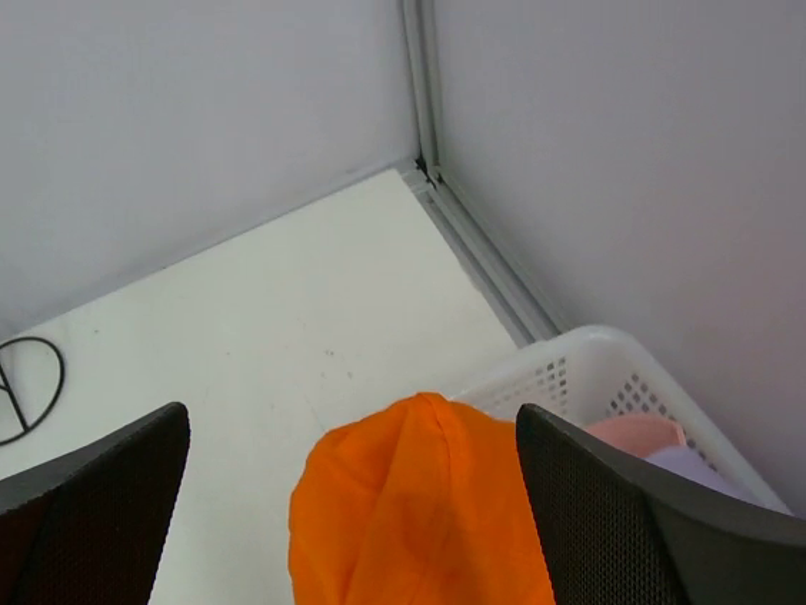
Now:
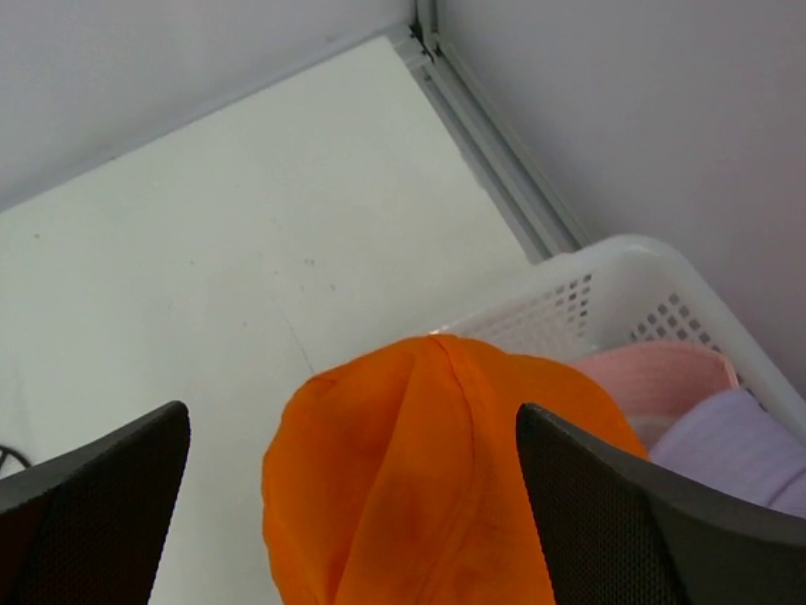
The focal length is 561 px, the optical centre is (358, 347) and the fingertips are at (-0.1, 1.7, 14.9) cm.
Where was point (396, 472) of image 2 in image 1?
[392, 500]
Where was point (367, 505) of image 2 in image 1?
[371, 523]
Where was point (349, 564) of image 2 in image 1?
[356, 573]
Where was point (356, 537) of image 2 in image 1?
[362, 548]
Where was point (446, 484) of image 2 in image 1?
[432, 508]
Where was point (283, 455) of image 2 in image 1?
[307, 491]
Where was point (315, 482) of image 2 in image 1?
[330, 511]
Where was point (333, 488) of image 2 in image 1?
[345, 515]
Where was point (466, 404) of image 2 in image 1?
[445, 441]
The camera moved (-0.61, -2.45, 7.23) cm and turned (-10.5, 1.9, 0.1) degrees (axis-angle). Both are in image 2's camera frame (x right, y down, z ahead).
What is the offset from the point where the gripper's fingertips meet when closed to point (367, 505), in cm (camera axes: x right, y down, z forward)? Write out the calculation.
Same point in image 1: (371, 523)
Lens distortion: small
With the camera's turn undone = (371, 523) rotated by (10.5, -1.9, -0.1) degrees = (352, 415)
Parallax in y = 415 - 505 = -90 px
Pixels from centre = 415 - 347 = 68 px
Depth = (focal length · move down - pixels from centre · move ahead) / parallax = (561 · (-2.45) - 68 · 7.23) / (-90) = (-1374.45 - 491.64) / (-90) = -1866.09 / (-90) = 20.7 cm
Right of the camera = (x - centre x) · depth / focal length = (367 - 358) · 20.7 / 561 = 0.3 cm
Down from the camera = (y - centre y) · depth / focal length = (505 - 347) · 20.7 / 561 = 5.8 cm
From the fingertips = (right, down, depth) - fingertips = (0.3, 5.8, 20.7) - (-0.1, 1.7, 14.9) = (0.4, 4.1, 5.8) cm
Between the fingers? no
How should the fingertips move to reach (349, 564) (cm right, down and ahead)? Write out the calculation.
Same point in image 1: (356, 573)
Lens distortion: small
With the camera's turn undone = (356, 573) rotated by (10.5, -1.9, -0.1) degrees = (338, 461)
Parallax in y = 461 - 564 = -103 px
Pixels from centre = 461 - 347 = 114 px
Depth = (focal length · move down - pixels from centre · move ahead) / parallax = (561 · (-2.45) - 114 · 7.23) / (-103) = (-1374.45 - 824.22) / (-103) = -2198.67 / (-103) = 21.3 cm
Right of the camera = (x - centre x) · depth / focal length = (349 - 358) · 21.3 / 561 = -0.3 cm
Down from the camera = (y - centre y) · depth / focal length = (564 - 347) · 21.3 / 561 = 8.2 cm
From the fingertips = (right, down, depth) - fingertips = (-0.3, 8.2, 21.3) - (-0.1, 1.7, 14.9) = (-0.2, 6.5, 6.4) cm
Between the fingers? no
